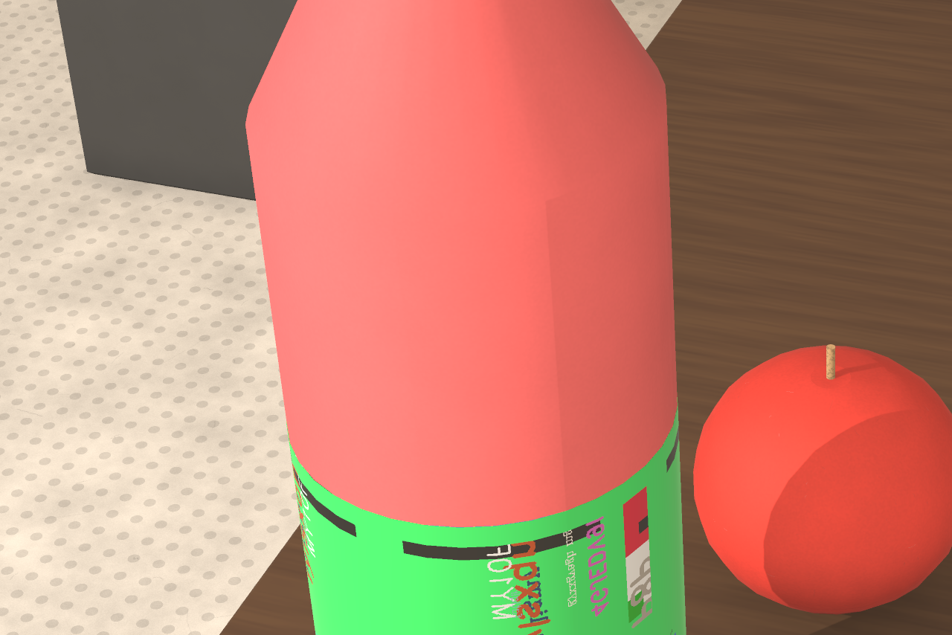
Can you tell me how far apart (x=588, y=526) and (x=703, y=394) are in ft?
0.962

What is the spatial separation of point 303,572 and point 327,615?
0.638ft

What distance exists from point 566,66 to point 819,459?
0.230 metres

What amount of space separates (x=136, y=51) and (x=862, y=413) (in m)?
1.530

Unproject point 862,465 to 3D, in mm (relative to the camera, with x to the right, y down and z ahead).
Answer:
(105, 40, 723)

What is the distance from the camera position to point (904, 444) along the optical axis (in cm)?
72.8

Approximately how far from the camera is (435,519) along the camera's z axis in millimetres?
564

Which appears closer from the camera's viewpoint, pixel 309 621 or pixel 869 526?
pixel 869 526

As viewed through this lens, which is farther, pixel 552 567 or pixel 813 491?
pixel 813 491

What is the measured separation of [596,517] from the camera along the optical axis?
0.572 m

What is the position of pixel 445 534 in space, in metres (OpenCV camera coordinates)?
(-0.007, 0.046, 0.566)

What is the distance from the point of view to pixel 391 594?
58.2cm

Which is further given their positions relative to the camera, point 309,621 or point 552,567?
point 309,621

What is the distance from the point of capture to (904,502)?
726 millimetres

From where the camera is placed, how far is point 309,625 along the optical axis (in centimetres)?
78.0

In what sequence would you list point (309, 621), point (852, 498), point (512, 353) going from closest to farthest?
point (512, 353) < point (852, 498) < point (309, 621)

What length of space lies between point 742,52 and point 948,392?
0.777 ft

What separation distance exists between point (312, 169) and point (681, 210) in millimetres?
436

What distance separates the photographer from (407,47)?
518 mm

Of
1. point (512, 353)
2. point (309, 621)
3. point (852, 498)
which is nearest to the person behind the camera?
point (512, 353)

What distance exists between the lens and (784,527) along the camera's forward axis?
72.8 centimetres

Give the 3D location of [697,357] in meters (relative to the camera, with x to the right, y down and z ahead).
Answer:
(0.073, 0.013, 0.877)

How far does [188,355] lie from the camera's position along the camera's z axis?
205.1cm
